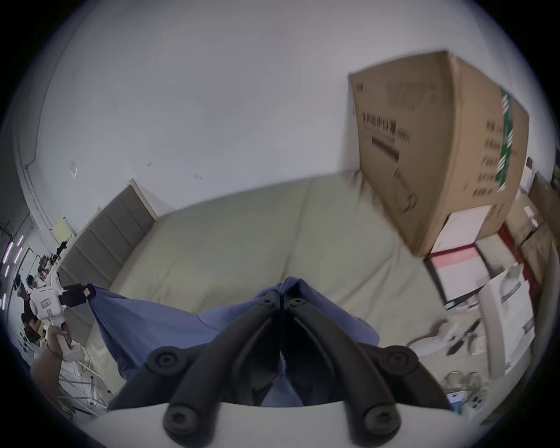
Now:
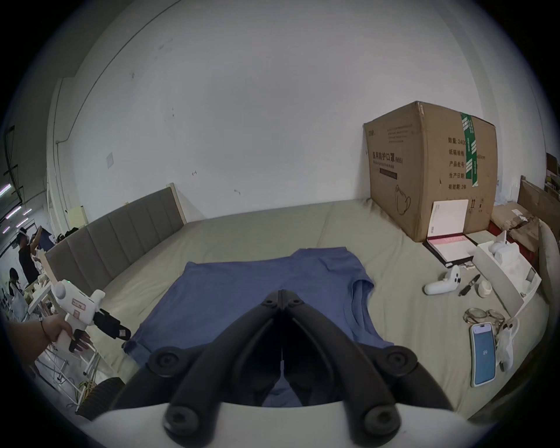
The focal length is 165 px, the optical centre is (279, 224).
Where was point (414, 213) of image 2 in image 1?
[420, 220]
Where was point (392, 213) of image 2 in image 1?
[387, 201]
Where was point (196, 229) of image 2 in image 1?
[167, 226]
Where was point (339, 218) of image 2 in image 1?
[317, 208]
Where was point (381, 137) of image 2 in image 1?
[375, 94]
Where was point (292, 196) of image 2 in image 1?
[262, 173]
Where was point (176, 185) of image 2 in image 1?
[137, 180]
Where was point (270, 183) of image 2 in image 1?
[233, 161]
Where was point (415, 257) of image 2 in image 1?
[411, 290]
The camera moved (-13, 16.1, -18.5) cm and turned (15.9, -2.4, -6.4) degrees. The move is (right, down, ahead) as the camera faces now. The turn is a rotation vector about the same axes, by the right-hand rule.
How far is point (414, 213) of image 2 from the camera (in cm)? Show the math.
In image 1: (420, 220)
Lens distortion: too large to triangulate
Depth by eye ≈ 48.3 cm
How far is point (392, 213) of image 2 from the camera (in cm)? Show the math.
In image 1: (387, 201)
Lens distortion: too large to triangulate
Depth by eye ≈ 69.4 cm
